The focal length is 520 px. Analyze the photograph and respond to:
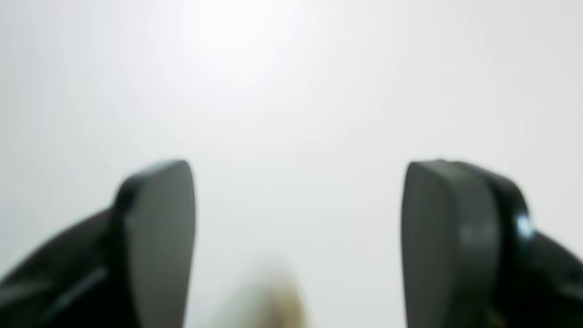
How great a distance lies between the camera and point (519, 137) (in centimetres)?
19.3

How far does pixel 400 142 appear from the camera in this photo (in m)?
0.178

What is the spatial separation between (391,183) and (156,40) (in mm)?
86

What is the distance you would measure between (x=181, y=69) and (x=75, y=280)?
0.319 feet

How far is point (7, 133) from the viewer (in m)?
0.145

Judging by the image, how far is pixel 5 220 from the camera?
0.141 meters

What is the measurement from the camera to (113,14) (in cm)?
15.8

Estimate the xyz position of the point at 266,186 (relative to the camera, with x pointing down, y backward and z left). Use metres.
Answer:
(0.007, -0.162, 0.007)

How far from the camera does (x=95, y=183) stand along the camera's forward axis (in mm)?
148

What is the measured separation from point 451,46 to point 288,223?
0.288 feet

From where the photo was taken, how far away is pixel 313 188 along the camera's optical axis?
0.166m

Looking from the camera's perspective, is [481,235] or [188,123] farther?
[188,123]

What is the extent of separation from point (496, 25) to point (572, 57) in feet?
0.118

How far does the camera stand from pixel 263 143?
16.4 centimetres

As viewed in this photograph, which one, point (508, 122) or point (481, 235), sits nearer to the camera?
point (481, 235)

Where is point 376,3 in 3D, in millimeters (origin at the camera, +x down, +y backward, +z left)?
(-54, -184, -29)

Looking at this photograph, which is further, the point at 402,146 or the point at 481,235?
the point at 402,146

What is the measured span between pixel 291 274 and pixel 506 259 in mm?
92

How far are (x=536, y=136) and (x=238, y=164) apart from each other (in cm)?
11.4

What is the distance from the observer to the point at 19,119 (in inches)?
5.75

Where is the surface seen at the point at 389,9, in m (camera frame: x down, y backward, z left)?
(-0.052, -0.185, -0.033)
